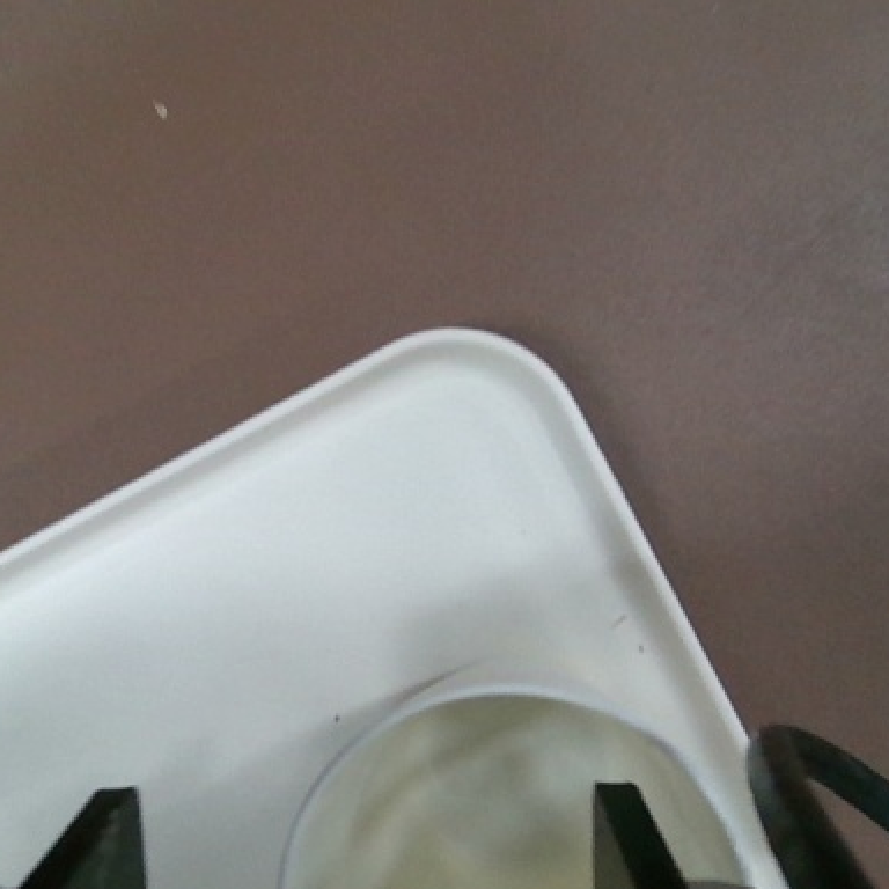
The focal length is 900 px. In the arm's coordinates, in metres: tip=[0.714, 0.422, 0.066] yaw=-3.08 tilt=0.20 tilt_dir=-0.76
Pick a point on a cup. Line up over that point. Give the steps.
Cup: pixel (436, 873)
Going straight down, the gripper lands at: (412, 730)
Offset right in the image ≈ 0.006 m
Offset up in the image ≈ -0.035 m
Image right, in the arm's axes = (cos(yaw), sin(yaw)) = (cos(-3.08), sin(-3.08)) = (-0.998, -0.062)
Image up, in the arm's axes = (-sin(yaw), cos(yaw)) = (0.062, -0.998)
Move = offset right · image right + offset up · image up = 0.006 · (-0.998, -0.062) + (-0.035) · (0.062, -0.998) = (-0.008, 0.035) m
Target = tip + move = (0.714, 0.422) + (-0.008, 0.035) = (0.706, 0.457) m
Distance to move = √((-0.008)² + 0.035²) = 0.036 m
Lined up before the move (within 0.02 m)? 0.036 ≥ 0.02, so no
